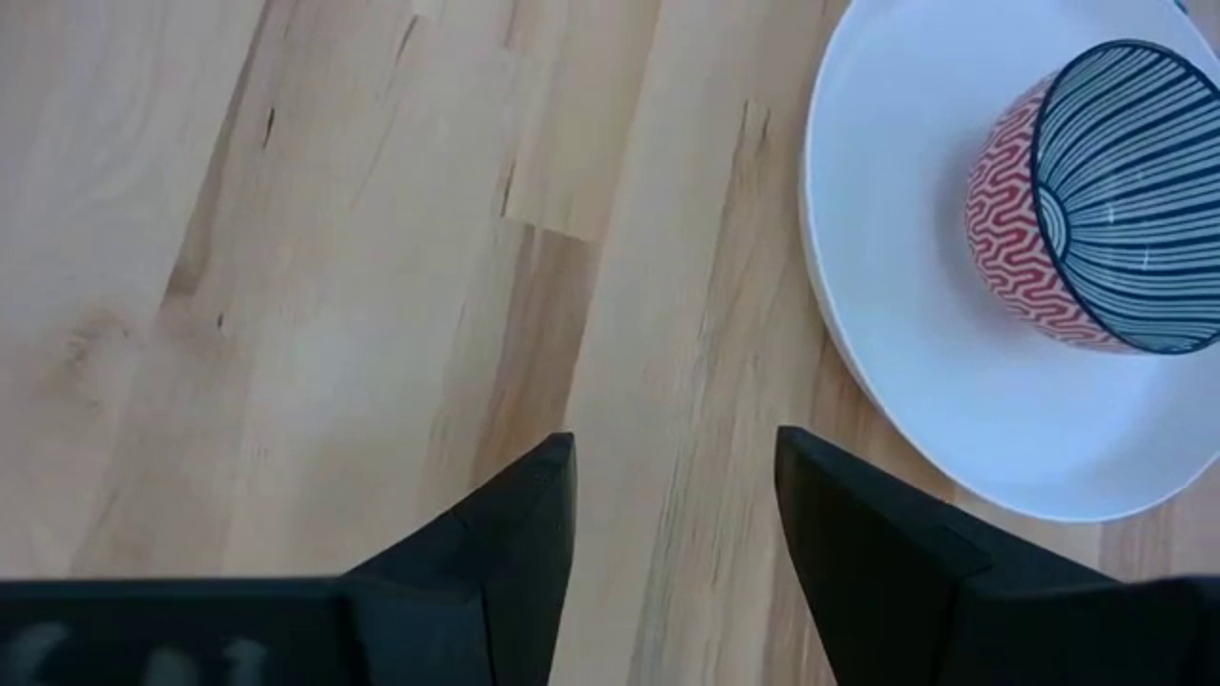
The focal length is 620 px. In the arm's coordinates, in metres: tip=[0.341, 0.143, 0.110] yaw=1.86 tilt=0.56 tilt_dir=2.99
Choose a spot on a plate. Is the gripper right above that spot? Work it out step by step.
Plate: pixel (915, 363)
Where the gripper would land: (562, 451)
Error right in the picture: about 0.151 m
Error up in the picture: about 0.037 m
Picture right, in the arm's axes = (cos(yaw), sin(yaw)) = (cos(1.86), sin(1.86)) = (-0.285, 0.958)
Picture up, in the arm's axes = (-sin(yaw), cos(yaw)) = (-0.958, -0.285)
Move = error right * picture right + error up * picture up = 0.151 * (-0.285, 0.958) + 0.037 * (-0.958, -0.285) = (-0.078, 0.134) m
New position = tip + move = (0.341, 0.143) + (-0.078, 0.134) = (0.263, 0.277) m
Length of the move = sqrt((-0.078)^2 + 0.134^2) = 0.155 m
Lined up (within 0.02 m)? 0.155 >= 0.02, so no
